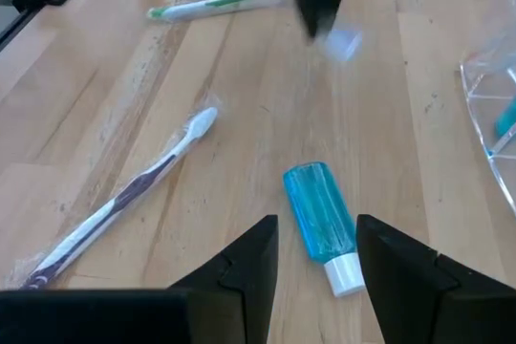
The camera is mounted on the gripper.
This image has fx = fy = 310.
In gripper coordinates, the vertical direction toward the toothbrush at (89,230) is down.
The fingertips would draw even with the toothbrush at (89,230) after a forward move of 83mm.
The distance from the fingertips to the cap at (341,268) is 85mm.
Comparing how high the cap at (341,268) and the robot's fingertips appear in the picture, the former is lower.
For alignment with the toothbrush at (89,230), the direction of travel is left.
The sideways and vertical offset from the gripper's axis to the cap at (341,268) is 21mm to the right and 61mm down.
